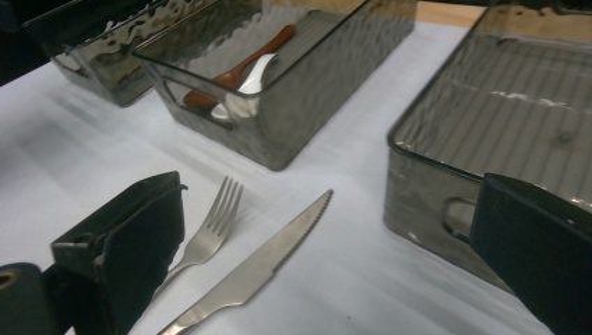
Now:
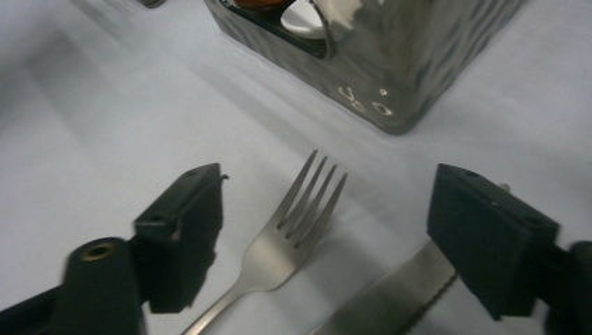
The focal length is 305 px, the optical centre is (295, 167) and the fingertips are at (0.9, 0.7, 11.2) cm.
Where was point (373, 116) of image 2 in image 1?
[263, 161]
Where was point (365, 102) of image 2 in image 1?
[257, 153]
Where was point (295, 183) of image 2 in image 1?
[217, 200]
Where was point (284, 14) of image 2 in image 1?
[213, 109]
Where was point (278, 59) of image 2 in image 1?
[211, 135]
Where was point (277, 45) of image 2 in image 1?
[209, 126]
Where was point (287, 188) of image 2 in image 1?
[211, 204]
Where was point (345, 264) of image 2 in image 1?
[247, 241]
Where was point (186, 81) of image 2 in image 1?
[149, 151]
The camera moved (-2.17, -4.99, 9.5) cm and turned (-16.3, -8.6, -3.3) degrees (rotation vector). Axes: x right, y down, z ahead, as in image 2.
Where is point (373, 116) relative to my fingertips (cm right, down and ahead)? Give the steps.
In image 1: (263, 161)
Lens distortion: small
Corrected for the turn = (263, 161) rotated by (16.3, 8.6, 3.3) degrees = (312, 71)
Parallax in x = 312 − 373 = -61 px
Pixels from centre = 312 − 295 = 17 px
Depth = (focal length × move right − pixels from centre × move ahead) ÷ parallax = (305 × (-2.17) − 17 × 9.5) ÷ (-61) = (-661.85 − 161.5) ÷ (-61) = -823.35 ÷ (-61) = 13.5 cm
Right of the camera = (x − centre x) × depth ÷ focal length = (373 − 295) × 13.5 ÷ 305 = 3.5 cm
Down from the camera = (y − centre y) × depth ÷ focal length = (116 − 167) × 13.5 ÷ 305 = -2.3 cm
Offset = (right, down, depth) − fingertips = (3.5, -2.3, 13.5) − (0.9, 0.7, 11.2) = (2.6, -3.0, 2.3) cm
Is that point where the fingertips would close? no
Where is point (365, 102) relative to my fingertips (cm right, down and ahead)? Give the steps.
In image 1: (257, 153)
Lens distortion: small
Corrected for the turn = (257, 153) rotated by (16.3, 8.6, 3.3) degrees = (306, 62)
Parallax in x = 306 − 365 = -59 px
Pixels from centre = 306 − 295 = 11 px
Depth = (focal length × move right − pixels from centre × move ahead) ÷ parallax = (305 × (-2.17) − 11 × 9.5) ÷ (-59) = (-661.85 − 104.5) ÷ (-59) = -766.35 ÷ (-59) = 13.0 cm
Right of the camera = (x − centre x) × depth ÷ focal length = (365 − 295) × 13.0 ÷ 305 = 3.0 cm
Down from the camera = (y − centre y) × depth ÷ focal length = (102 − 167) × 13.0 ÷ 305 = -2.8 cm
Offset = (right, down, depth) − fingertips = (3.0, -2.8, 13.0) − (0.9, 0.7, 11.2) = (2.1, -3.5, 1.8) cm
Is that point where the fingertips would close? no
